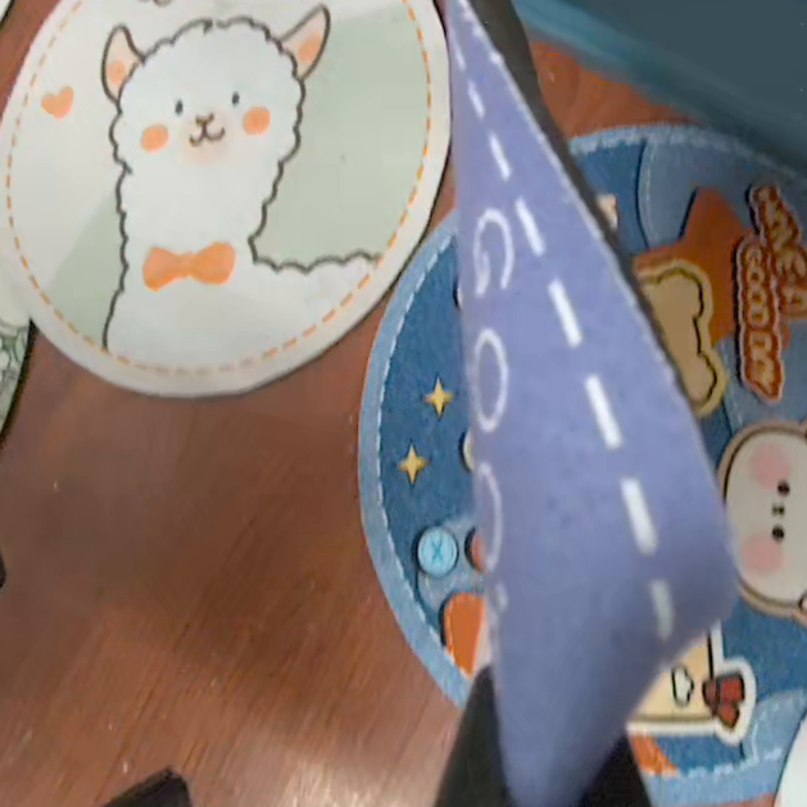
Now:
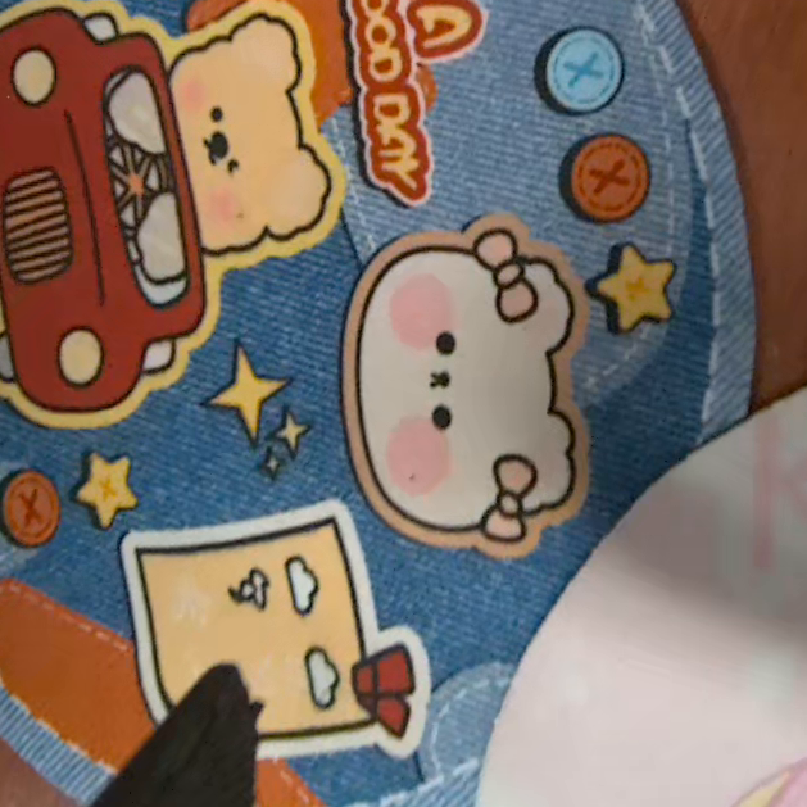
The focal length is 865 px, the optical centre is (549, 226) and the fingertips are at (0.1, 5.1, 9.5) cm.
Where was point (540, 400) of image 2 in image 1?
out of view
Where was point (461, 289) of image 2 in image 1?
[795, 458]
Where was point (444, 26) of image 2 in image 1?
[798, 300]
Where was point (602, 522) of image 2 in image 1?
out of view
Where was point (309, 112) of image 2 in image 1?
[707, 334]
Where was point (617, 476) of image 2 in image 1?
out of view
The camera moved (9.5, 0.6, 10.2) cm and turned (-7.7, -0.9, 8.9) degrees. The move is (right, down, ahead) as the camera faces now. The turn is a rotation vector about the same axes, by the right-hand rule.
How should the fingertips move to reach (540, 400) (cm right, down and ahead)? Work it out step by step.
Same point in image 1: out of view, so can't triangulate
Depth by eye: about 14.2 cm
Right of the camera: about -0.1 cm
Down from the camera: about 2.7 cm
Offset = (right, down, depth) - fingertips = (-0.1, 2.7, 14.2) - (0.1, 5.1, 9.5) = (-0.2, -2.4, 4.7) cm
Between the fingers? no
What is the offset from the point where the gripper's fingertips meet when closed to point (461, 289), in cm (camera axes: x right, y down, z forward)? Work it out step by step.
Same point in image 1: (795, 458)
Lens distortion: small
With the camera's turn undone = (795, 458) rotated by (7.7, 0.9, -8.9) degrees = (827, 298)
Shift in x = 827 - 461 = 366 px
Pixels from centre = 827 - 549 = 278 px
Depth = (focal length * move right - pixels from centre * move ahead) / shift = (865 * 9.5 - 278 * 10.2) / 366 = (8217.5 - 2835.6) / 366 = 5381.9 / 366 = 14.7 cm
Right of the camera = (x - centre x) * depth / focal length = (461 - 549) * 14.7 / 865 = -1.5 cm
Down from the camera = (y - centre y) * depth / focal length = (289 - 226) * 14.7 / 865 = 1.1 cm
Offset = (right, down, depth) - fingertips = (-1.5, 1.1, 14.7) - (0.1, 5.1, 9.5) = (-1.6, -4.0, 5.2) cm
Between the fingers? no
